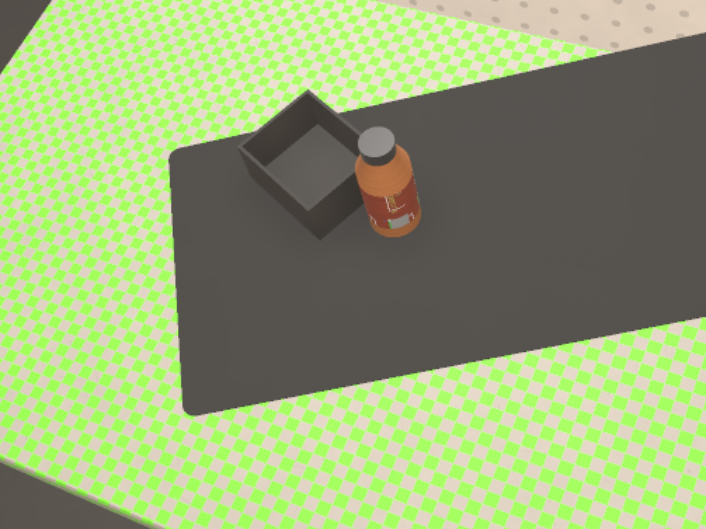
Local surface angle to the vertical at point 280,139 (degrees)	0 degrees
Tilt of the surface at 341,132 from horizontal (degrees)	89 degrees
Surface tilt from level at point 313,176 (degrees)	0 degrees
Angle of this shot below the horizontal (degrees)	59 degrees
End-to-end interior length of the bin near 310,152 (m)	0.10 m
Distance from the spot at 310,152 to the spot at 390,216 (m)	0.13 m
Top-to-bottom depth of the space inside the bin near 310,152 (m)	0.05 m
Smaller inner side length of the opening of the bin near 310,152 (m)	0.08 m
